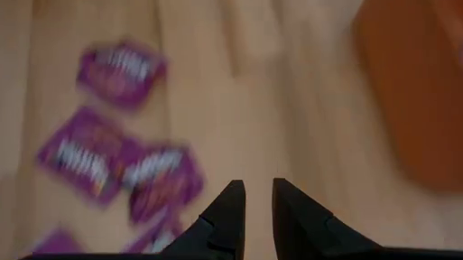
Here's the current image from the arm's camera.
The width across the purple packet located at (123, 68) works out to 8.1 centimetres.
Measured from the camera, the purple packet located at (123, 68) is 29.6 centimetres away.
